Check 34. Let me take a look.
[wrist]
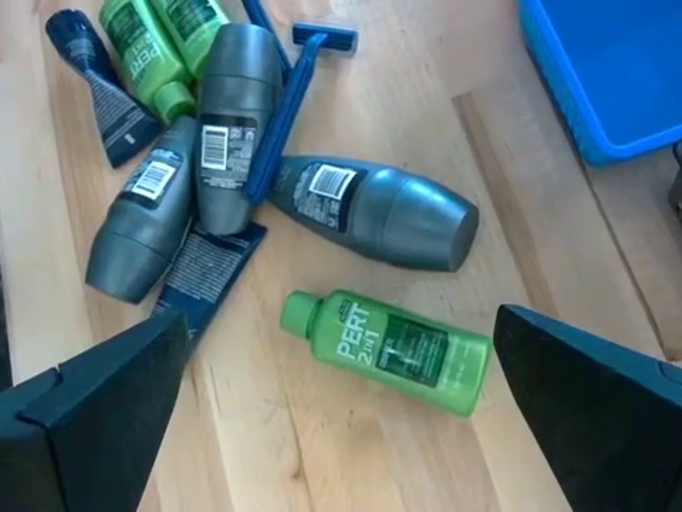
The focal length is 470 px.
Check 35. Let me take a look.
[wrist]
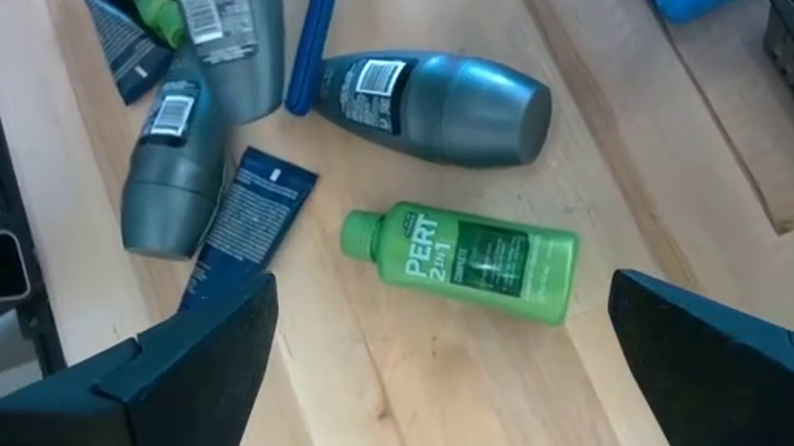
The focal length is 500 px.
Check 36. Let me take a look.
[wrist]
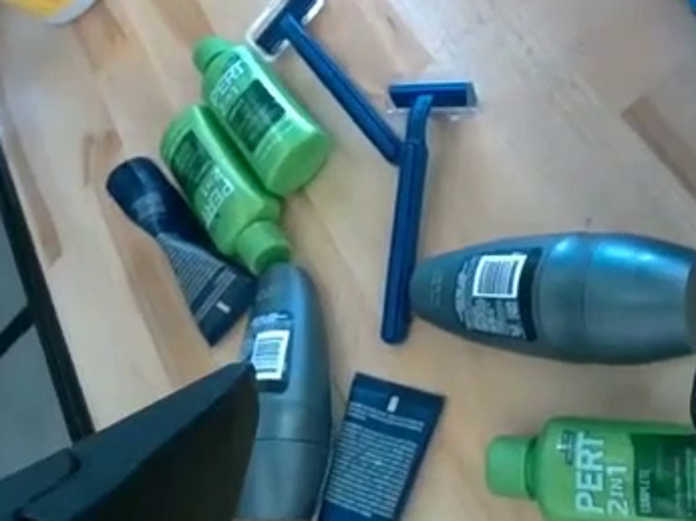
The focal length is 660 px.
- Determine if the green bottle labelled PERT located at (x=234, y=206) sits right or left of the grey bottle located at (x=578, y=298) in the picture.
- left
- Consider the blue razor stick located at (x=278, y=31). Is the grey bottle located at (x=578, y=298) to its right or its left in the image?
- right
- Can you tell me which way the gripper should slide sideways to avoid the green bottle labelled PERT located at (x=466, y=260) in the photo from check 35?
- left
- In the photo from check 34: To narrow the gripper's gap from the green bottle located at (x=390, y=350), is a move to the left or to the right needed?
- right
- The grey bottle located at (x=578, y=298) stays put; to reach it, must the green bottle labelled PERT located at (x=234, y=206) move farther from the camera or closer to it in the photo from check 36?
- closer
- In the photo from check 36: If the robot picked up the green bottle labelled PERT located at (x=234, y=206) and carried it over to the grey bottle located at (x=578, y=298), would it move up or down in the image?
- down
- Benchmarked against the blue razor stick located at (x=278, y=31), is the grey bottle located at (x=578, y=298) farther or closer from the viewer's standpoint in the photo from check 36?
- closer
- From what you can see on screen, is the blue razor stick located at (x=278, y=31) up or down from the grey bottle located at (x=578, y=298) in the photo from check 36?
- up
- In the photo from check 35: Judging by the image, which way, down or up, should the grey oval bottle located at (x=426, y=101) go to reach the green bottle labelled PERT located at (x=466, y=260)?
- down
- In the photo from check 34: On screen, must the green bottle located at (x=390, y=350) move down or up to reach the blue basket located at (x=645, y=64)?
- up
